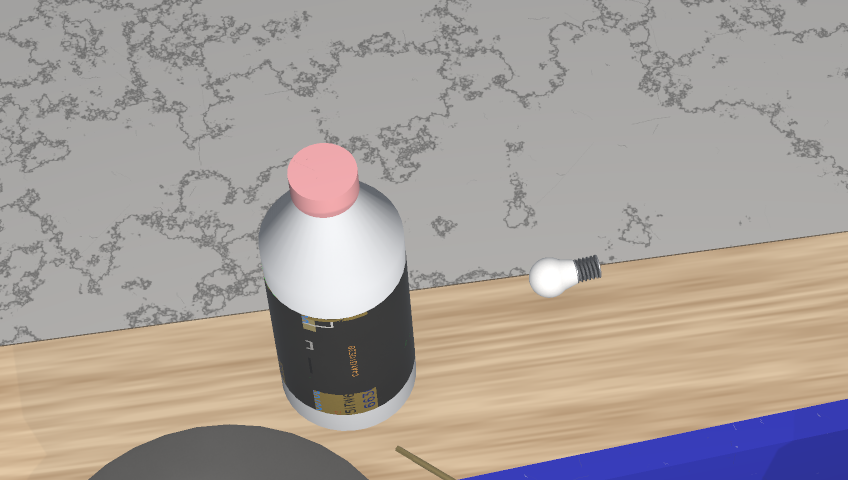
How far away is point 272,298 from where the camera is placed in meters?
1.202

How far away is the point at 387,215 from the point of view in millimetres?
1184

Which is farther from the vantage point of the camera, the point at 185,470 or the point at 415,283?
the point at 415,283

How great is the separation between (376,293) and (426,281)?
930mm

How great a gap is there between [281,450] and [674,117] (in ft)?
3.270

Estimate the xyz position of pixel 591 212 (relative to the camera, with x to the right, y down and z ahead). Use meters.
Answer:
(0.133, -0.022, 2.142)

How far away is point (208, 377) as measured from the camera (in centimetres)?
129.0

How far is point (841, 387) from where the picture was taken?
127.2 centimetres

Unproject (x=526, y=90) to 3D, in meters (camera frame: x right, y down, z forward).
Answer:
(0.084, -0.122, 2.212)

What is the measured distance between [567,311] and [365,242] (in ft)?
0.546

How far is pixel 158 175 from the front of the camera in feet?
7.155

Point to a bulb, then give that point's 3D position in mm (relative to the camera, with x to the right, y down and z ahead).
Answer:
[562,274], at (66, 17, 1294)

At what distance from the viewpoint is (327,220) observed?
1.157m

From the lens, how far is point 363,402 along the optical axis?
4.103 feet

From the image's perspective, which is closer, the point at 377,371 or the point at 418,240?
the point at 377,371

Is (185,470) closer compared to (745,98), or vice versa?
(185,470)

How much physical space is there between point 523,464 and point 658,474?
25.4cm

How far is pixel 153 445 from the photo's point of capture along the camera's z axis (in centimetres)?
125.3
